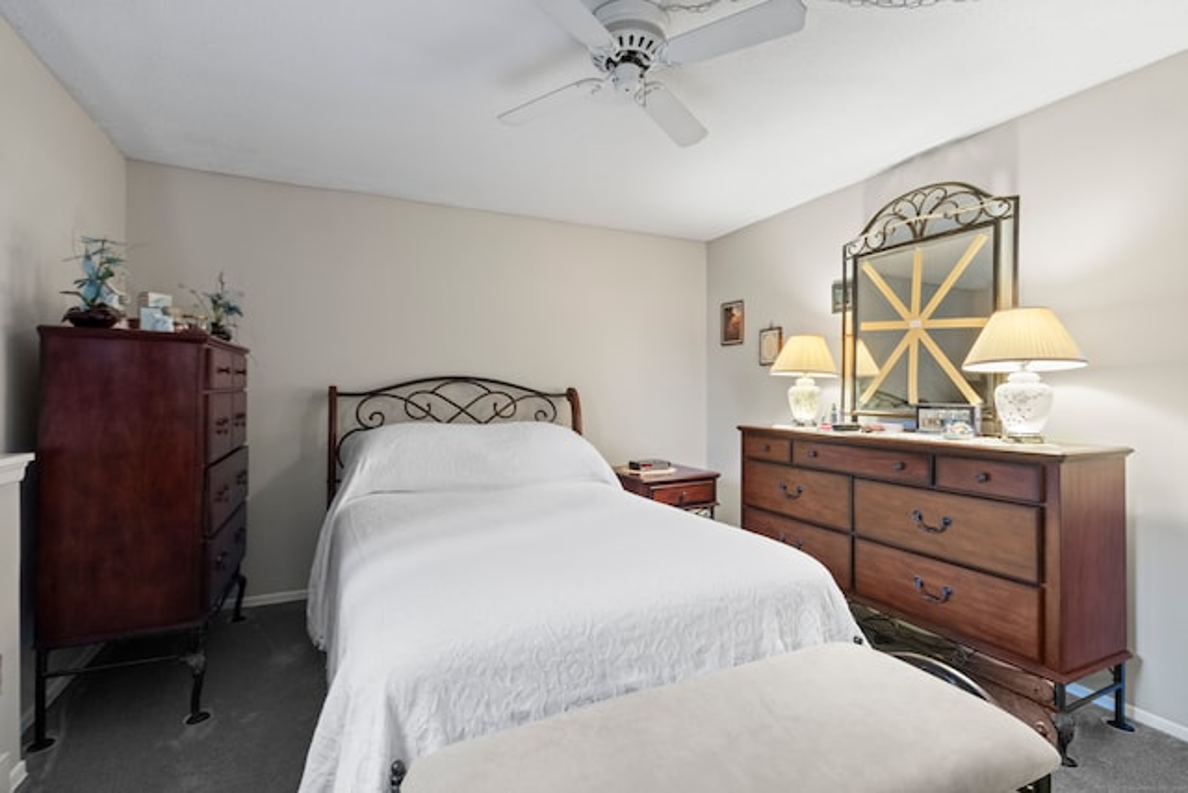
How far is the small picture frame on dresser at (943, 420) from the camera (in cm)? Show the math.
Endpoints: (915, 418), (978, 419)
Actual size ≈ 29.2 cm
Size in the image = √((978 - 915)² + (419 - 418)²) = 63 px
Focal length ≈ 560 px
Depth = focal length × actual size / size in the image = 560 × 29.2 / 63 = 259.6 cm
